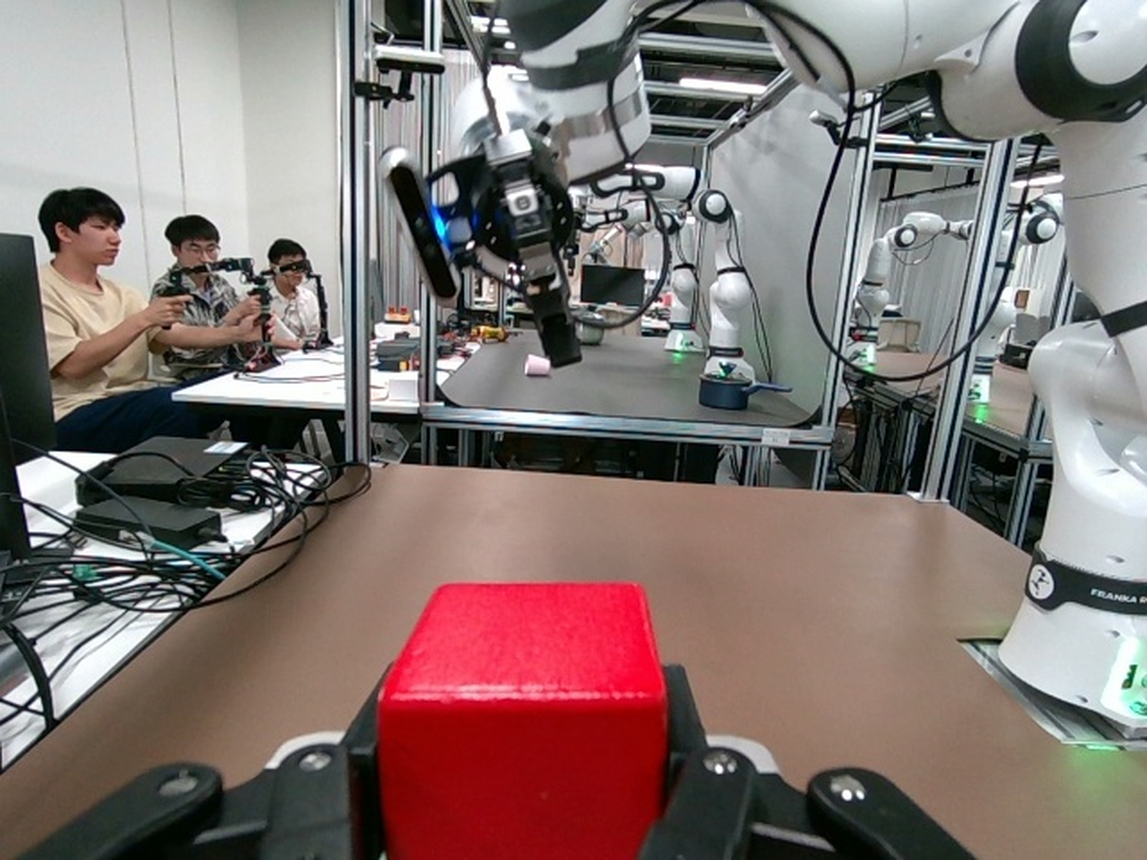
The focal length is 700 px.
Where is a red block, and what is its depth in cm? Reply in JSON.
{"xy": [524, 717], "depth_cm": 11.7}
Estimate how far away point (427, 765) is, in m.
0.118
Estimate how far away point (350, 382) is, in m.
1.420
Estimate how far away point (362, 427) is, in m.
1.443
